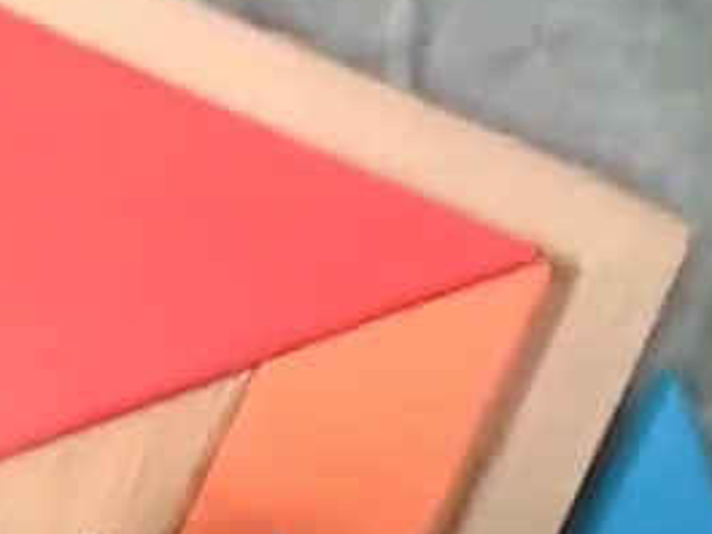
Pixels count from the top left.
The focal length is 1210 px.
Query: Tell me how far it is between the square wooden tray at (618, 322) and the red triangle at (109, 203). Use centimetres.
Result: ~5.8 centimetres.
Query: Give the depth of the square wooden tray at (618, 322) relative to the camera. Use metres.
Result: ~0.140 metres.
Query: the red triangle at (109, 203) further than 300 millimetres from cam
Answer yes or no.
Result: No.
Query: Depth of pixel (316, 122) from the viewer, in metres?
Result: ~0.138 metres.
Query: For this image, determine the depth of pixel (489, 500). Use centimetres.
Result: ~13.6 centimetres.
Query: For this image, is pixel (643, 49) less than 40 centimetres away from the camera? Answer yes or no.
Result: Yes.
